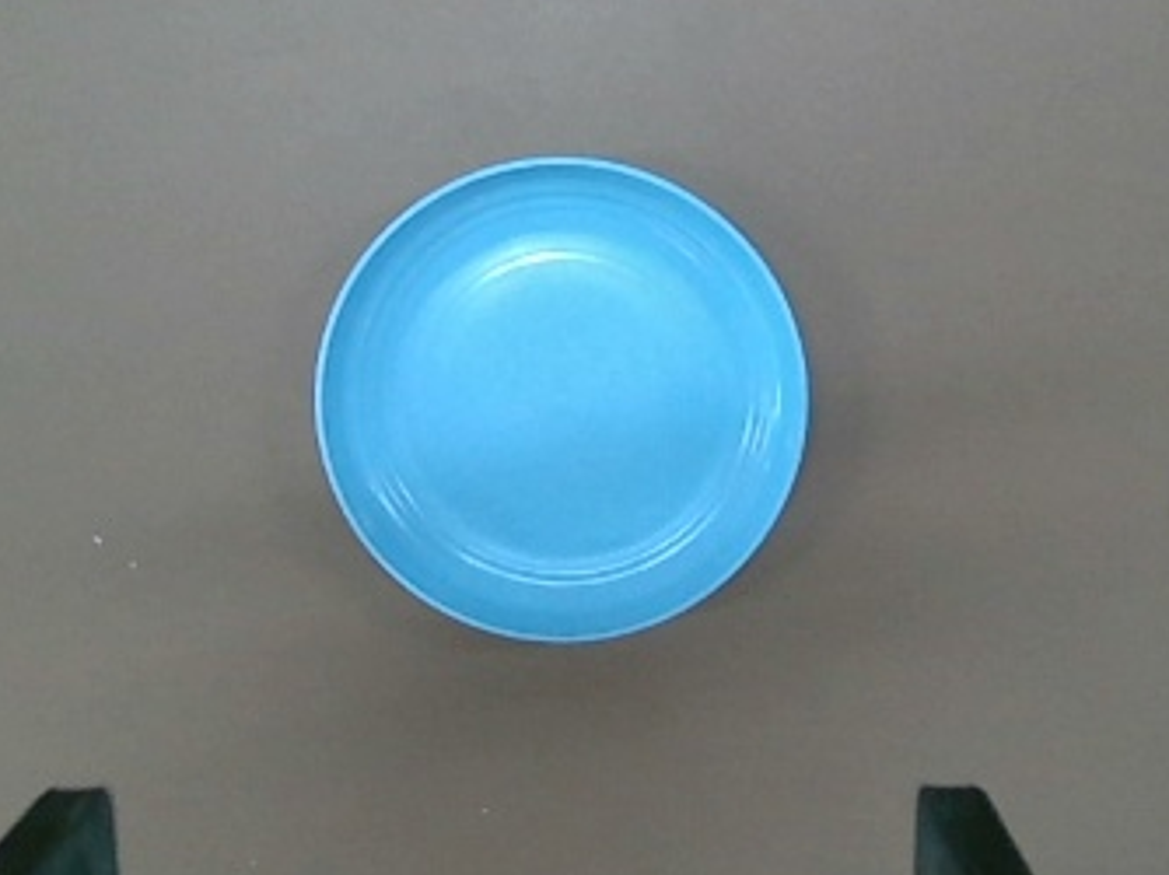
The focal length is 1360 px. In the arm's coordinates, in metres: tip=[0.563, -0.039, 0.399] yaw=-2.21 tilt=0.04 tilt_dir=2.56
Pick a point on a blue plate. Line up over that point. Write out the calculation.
Blue plate: pixel (561, 376)
Going straight down, the gripper lands at: (579, 333)
Gap right in the picture ~ -0.007 m
Gap up in the picture ~ -0.018 m
Picture right, in the arm's axes = (cos(yaw), sin(yaw)) = (cos(-2.21), sin(-2.21)) = (-0.597, -0.803)
Picture up, in the arm's axes = (-sin(yaw), cos(yaw)) = (0.803, -0.597)
Move = gap right * picture right + gap up * picture up = -0.007 * (-0.597, -0.803) + (-0.018) * (0.803, -0.597) = (-0.010, 0.016) m
Target = tip + move = (0.563, -0.039) + (-0.010, 0.016) = (0.553, -0.023) m
Length of the move = sqrt((-0.010)**2 + 0.016**2) = 0.019 m
Lined up before the move (within 0.02 m)? 0.019 < 0.02, so yes
